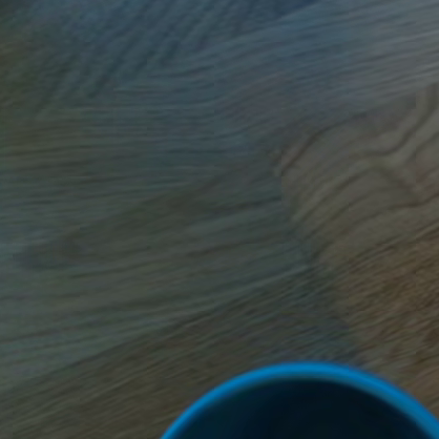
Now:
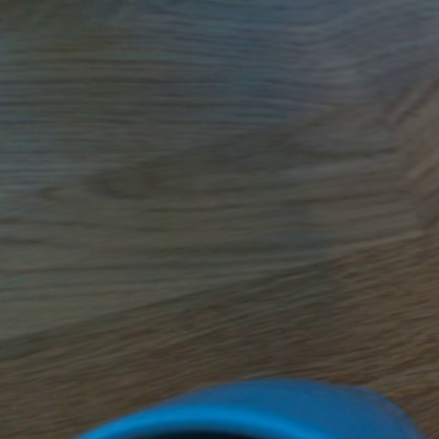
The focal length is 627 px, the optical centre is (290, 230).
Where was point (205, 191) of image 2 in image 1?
[116, 254]
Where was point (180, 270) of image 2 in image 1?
[102, 327]
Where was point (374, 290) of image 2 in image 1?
[273, 322]
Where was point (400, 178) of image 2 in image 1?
[283, 221]
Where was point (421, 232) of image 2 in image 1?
[307, 266]
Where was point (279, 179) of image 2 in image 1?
[179, 235]
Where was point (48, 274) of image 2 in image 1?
out of view
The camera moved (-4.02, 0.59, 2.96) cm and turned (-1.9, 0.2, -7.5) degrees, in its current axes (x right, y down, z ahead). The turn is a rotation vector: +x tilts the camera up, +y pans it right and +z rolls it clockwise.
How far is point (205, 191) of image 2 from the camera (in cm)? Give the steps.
Same point in image 1: (116, 254)
Lens distortion: small
Corrected for the turn = (116, 254) rotated by (1.9, -0.2, 7.5) degrees = (113, 210)
Parallax in x = 113 − 205 = -92 px
Pixels from centre = 113 − 290 = -177 px
Depth = (focal length × move right − pixels from centre × move ahead) / parallax = (627 × (-4.02) − (-177) × 2.96) / (-92) = (-2520.54 − (-523.92)) / (-92) = -1996.62 / (-92) = 21.7 cm
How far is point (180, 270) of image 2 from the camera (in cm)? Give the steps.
Same point in image 1: (102, 327)
Lens distortion: small
Corrected for the turn = (102, 327) rotated by (1.9, -0.2, 7.5) degrees = (91, 281)
Parallax in x = 91 − 180 = -89 px
Pixels from centre = 91 − 290 = -199 px
Depth = (focal length × move right − pixels from centre × move ahead) / parallax = (627 × (-4.02) − (-199) × 2.96) / (-89) = (-2520.54 − (-589.04)) / (-89) = -1931.5 / (-89) = 21.7 cm
